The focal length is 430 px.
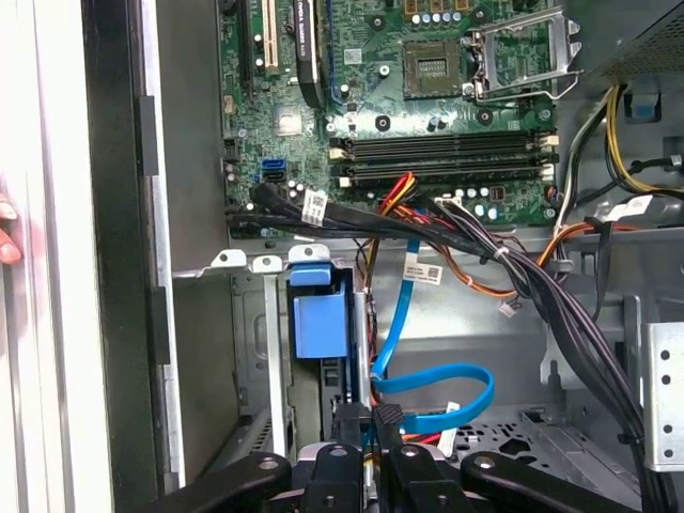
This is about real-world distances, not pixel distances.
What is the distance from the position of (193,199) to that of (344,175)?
0.106m

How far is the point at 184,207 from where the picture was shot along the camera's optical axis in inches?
8.98

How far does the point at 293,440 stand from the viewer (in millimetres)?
185

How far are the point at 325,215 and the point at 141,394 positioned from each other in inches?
5.21

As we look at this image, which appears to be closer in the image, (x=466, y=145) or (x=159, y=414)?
(x=159, y=414)

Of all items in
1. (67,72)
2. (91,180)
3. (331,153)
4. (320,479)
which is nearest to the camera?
(320,479)

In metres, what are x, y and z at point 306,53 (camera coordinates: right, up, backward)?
(-0.019, 0.121, -0.247)

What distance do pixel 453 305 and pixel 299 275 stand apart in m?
0.192

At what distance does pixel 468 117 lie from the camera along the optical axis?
31.0 cm

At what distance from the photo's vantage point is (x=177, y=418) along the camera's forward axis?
0.562 feet

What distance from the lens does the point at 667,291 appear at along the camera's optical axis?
0.661ft

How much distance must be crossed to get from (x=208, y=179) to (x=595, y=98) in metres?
0.286

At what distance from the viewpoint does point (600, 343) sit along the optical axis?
0.217 metres

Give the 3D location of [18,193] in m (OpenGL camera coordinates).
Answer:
(-0.266, 0.056, -0.347)

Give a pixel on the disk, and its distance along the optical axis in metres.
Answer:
(319, 322), 0.178 metres

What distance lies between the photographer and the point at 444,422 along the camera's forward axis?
16.7 cm

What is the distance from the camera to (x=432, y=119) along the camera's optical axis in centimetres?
30.5

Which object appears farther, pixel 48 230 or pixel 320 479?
pixel 48 230
